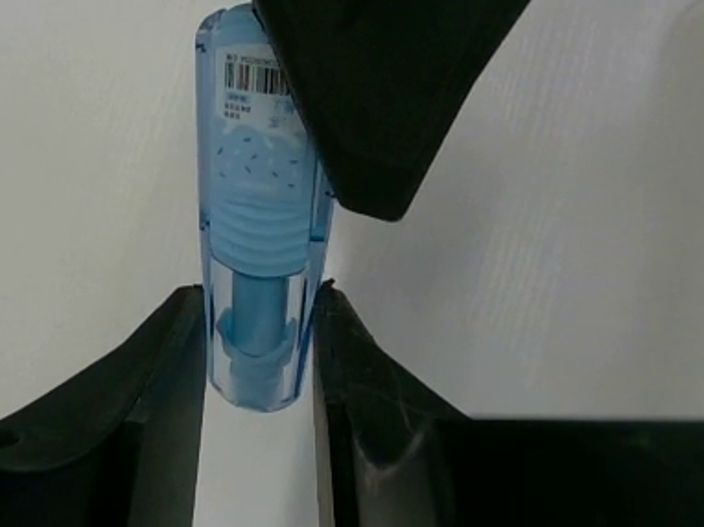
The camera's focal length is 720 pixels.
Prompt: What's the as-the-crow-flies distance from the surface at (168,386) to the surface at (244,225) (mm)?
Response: Roughly 41mm in a straight line.

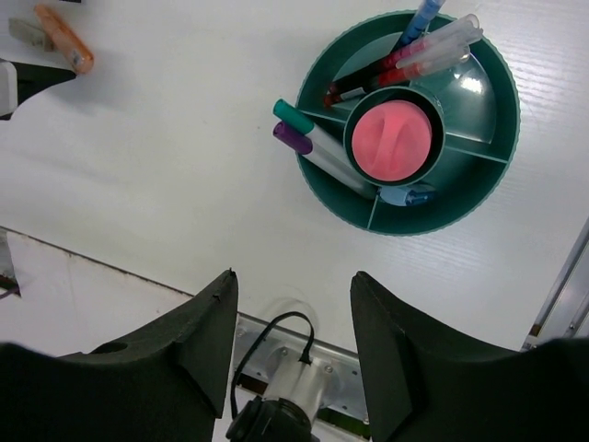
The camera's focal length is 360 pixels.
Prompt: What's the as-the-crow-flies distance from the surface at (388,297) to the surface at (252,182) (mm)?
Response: Roughly 307mm in a straight line.

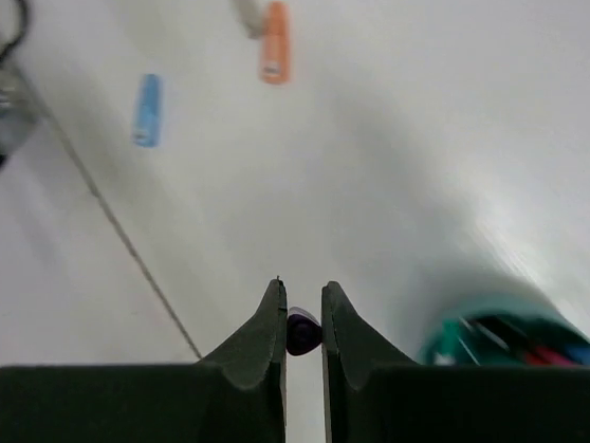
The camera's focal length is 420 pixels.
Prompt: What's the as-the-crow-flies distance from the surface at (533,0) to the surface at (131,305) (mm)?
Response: Roughly 536mm in a straight line.

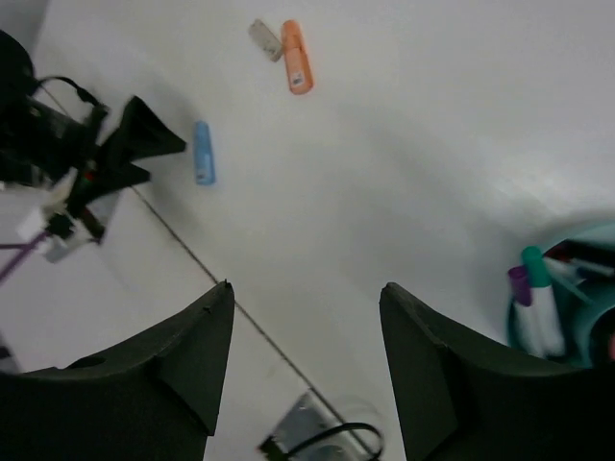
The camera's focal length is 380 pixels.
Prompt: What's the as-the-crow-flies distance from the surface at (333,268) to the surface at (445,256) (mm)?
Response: Roughly 122mm in a straight line.

